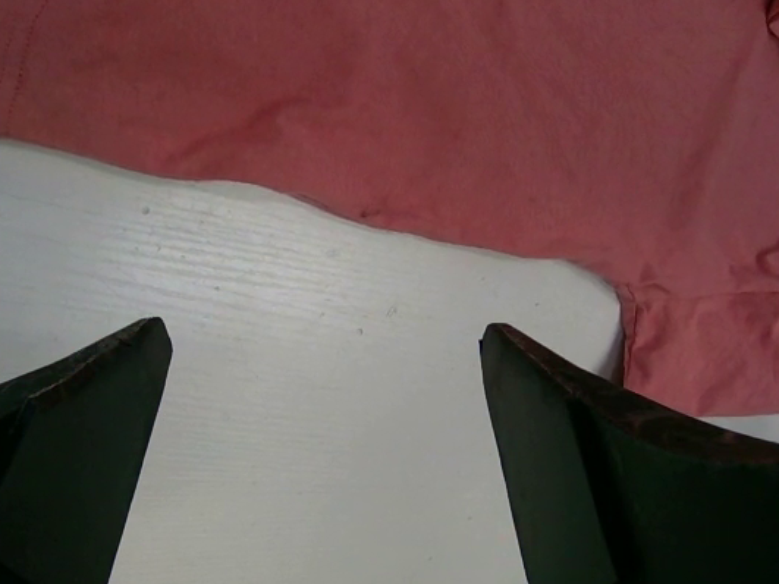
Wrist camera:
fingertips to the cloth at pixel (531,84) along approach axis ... 17.4 centimetres.
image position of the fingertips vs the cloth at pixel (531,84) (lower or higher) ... Lower.
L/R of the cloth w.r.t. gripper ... Right.
